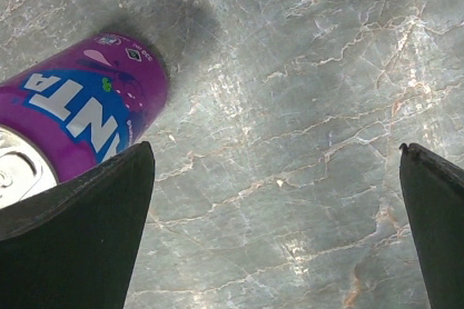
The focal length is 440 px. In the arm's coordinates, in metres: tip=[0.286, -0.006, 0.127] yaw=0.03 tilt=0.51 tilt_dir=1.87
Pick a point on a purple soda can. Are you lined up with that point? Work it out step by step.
Purple soda can: pixel (76, 108)
Going straight down, the gripper lands at: (306, 60)
Error right in the image: about -0.093 m
Error up in the image: about 0.001 m
Image right, in the arm's axes = (cos(yaw), sin(yaw)) = (cos(0.03), sin(0.03)) = (1.000, 0.030)
Image up, in the arm's axes = (-sin(yaw), cos(yaw)) = (-0.030, 1.000)
Move = error right * image right + error up * image up = -0.093 * (1.000, 0.030) + 0.001 * (-0.030, 1.000) = (-0.093, -0.002) m
New position = tip + move = (0.286, -0.006) + (-0.093, -0.002) = (0.193, -0.008) m
Length of the move = sqrt((-0.093)^2 + (-0.002)^2) = 0.093 m
Lined up (within 0.02 m)? 0.093 >= 0.02, so no
